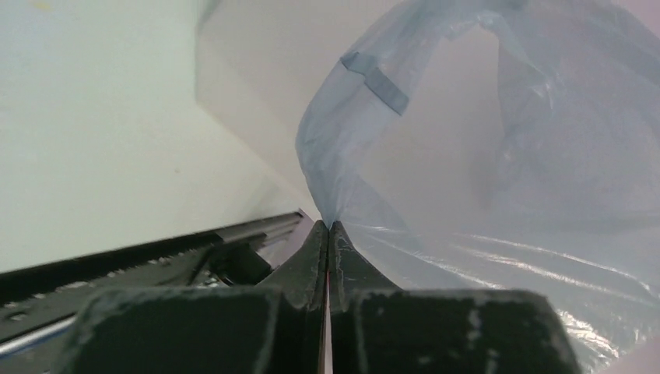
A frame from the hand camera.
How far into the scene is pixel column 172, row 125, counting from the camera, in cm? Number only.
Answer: 25.6
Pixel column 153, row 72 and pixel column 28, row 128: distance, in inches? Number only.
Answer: 2.9
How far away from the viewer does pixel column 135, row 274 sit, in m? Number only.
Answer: 0.349
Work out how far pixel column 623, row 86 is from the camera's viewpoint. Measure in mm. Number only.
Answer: 230
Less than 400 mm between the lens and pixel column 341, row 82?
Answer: Yes
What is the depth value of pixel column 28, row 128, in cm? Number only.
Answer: 17.1
